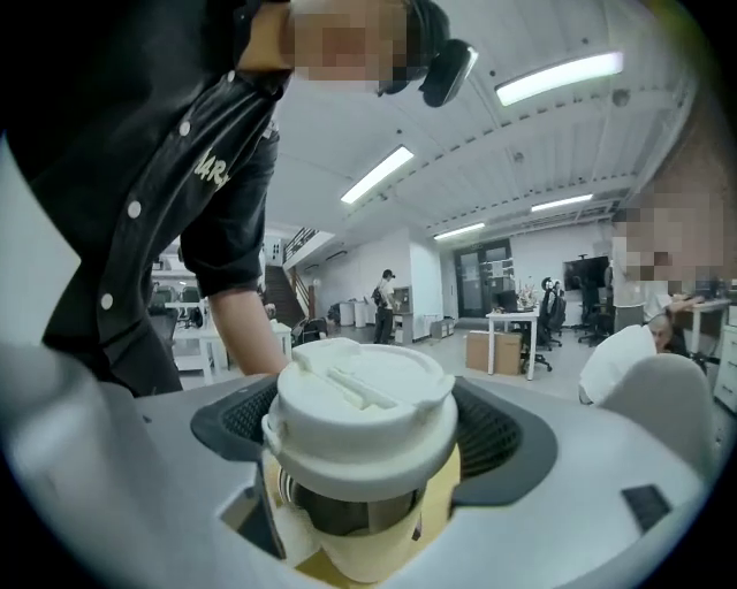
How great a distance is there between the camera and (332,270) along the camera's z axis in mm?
6335

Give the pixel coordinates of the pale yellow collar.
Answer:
[370, 552]

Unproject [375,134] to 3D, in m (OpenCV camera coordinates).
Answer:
(0.130, -1.873, 1.662)

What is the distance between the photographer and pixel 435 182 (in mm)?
2564

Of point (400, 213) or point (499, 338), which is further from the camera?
point (400, 213)

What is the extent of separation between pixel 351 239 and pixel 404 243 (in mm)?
1683

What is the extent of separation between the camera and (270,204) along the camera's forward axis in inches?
116.97

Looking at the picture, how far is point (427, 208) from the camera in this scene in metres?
3.470

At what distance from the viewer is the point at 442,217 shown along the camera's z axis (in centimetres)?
388.0

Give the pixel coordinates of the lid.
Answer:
[362,402]

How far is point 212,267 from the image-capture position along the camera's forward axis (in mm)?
229

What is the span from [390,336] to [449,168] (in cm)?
348.9

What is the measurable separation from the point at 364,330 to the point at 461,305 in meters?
3.334

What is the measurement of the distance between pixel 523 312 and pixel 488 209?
8.752ft

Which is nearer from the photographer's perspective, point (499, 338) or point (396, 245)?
point (499, 338)

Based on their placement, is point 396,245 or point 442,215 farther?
point 396,245

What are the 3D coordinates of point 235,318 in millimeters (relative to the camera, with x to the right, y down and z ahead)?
(-222, 48, 257)

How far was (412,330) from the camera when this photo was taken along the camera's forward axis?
395.0cm

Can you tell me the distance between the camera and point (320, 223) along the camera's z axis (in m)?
3.839
